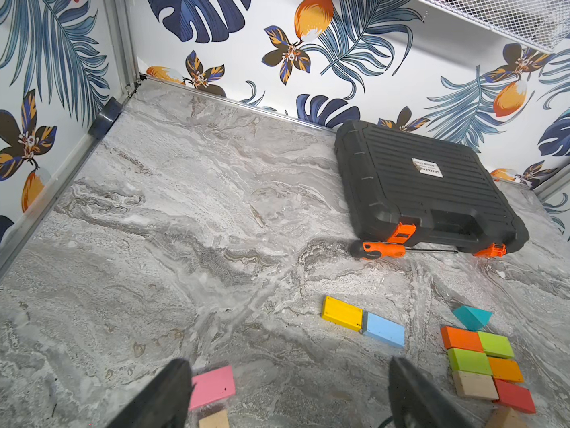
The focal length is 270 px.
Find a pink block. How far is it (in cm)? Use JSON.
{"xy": [214, 384], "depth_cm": 30.7}
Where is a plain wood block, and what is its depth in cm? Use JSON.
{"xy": [214, 426], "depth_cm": 28.8}
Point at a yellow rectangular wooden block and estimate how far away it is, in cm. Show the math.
Position in the image: (341, 312)
Edge pixels: (323, 306), (362, 321)
Span in pixels = √((362 − 323)² + (321 − 306)²) = 42 px
Physical span ≈ 6.2 cm
Depth = focal length × physical span ÷ span in pixels = 270 × 6.2 ÷ 42 = 39.9 cm
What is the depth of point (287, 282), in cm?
41.9
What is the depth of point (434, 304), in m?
0.472
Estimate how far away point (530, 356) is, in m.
0.462
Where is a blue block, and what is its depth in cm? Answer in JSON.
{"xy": [474, 317], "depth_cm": 44.5}
